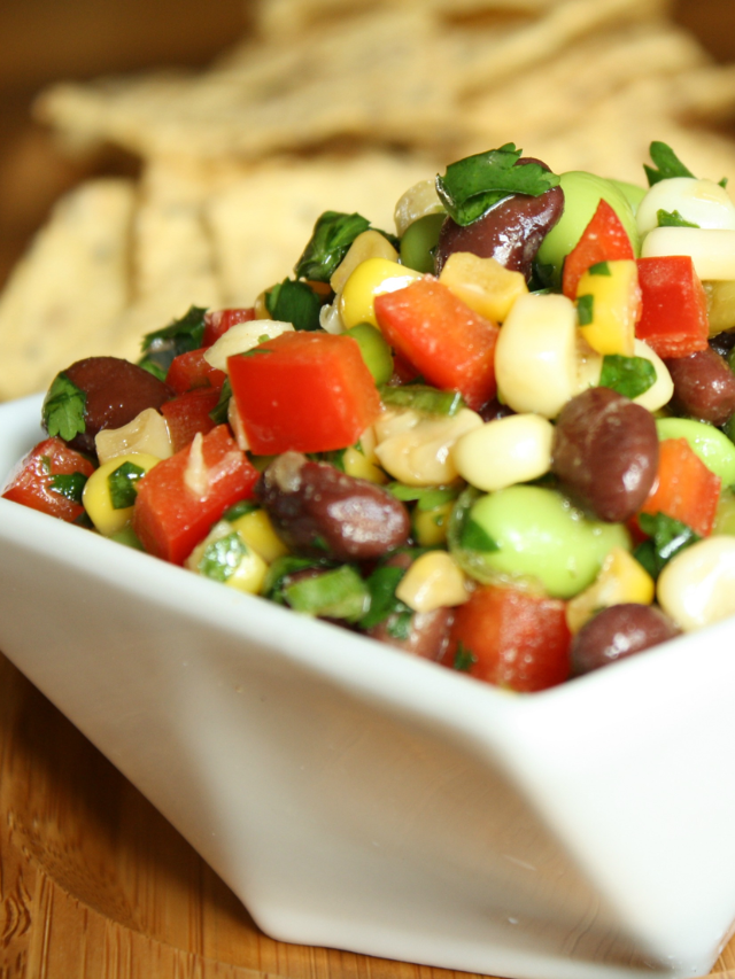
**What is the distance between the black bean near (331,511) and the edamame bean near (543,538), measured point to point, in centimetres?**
Just about 1.8 centimetres.

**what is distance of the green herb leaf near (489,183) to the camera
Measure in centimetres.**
About 16.2 centimetres from the camera.

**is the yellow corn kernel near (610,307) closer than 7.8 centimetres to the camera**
No.

